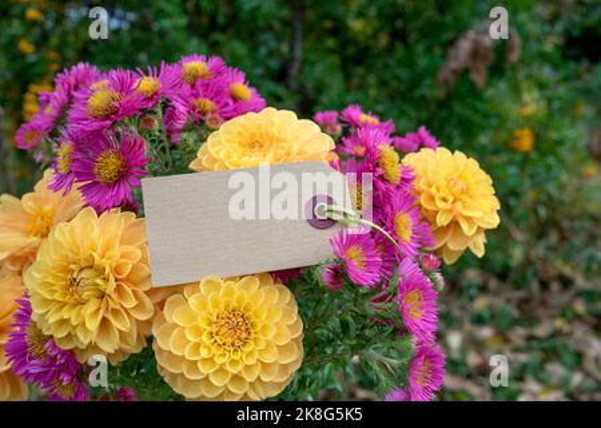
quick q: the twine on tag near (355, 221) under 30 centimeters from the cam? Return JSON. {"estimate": false}
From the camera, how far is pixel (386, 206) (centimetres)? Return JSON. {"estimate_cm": 48.4}
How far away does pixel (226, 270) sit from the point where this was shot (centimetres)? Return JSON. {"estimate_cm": 46.1}
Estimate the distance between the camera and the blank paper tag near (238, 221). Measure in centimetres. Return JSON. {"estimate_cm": 46.6}
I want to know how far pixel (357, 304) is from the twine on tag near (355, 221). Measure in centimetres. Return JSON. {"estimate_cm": 4.5}
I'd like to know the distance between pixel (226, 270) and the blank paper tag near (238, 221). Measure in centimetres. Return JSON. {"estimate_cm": 2.5}
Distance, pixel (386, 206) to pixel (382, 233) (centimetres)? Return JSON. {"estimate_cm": 1.6}
